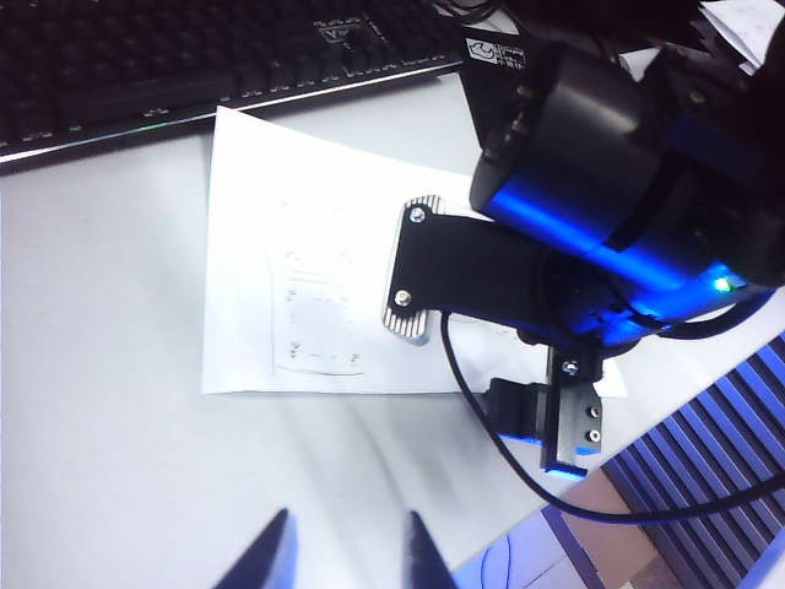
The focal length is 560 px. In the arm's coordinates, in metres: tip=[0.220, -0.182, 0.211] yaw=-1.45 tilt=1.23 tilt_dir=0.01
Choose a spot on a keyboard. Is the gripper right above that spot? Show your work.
Keyboard: at (185, 63)
Where the gripper would land: below the picture
Gap right in the picture: about -0.108 m
Gap up in the picture: about 0.324 m
Picture right, in the arm's axes = (cos(yaw), sin(yaw)) = (cos(-1.45), sin(-1.45)) = (0.121, -0.993)
Picture up, in the arm's axes = (-sin(yaw), cos(yaw)) = (0.993, 0.121)
Move = gap right * picture right + gap up * picture up = -0.108 * (0.121, -0.993) + 0.324 * (0.993, 0.121) = (0.309, 0.146) m
Target = tip + move = (0.220, -0.182) + (0.309, 0.146) = (0.529, -0.036) m
Length of the move = sqrt(0.309^2 + 0.146^2) = 0.342 m
Lined up (within 0.02 m)? 0.342 >= 0.02, so no
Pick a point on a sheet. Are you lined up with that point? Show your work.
Sheet: at (296, 258)
Where the gripper would land: below the picture
Gap right in the picture: about -0.010 m
Gap up in the picture: about 0.222 m
Picture right, in the arm's axes = (cos(yaw), sin(yaw)) = (cos(-1.45), sin(-1.45)) = (0.121, -0.993)
Picture up, in the arm's axes = (-sin(yaw), cos(yaw)) = (0.993, 0.121)
Move = gap right * picture right + gap up * picture up = -0.010 * (0.121, -0.993) + 0.222 * (0.993, 0.121) = (0.219, 0.037) m
Target = tip + move = (0.220, -0.182) + (0.219, 0.037) = (0.439, -0.145) m
Length of the move = sqrt(0.219^2 + 0.037^2) = 0.222 m
Lined up (within 0.02 m)? 0.222 >= 0.02, so no
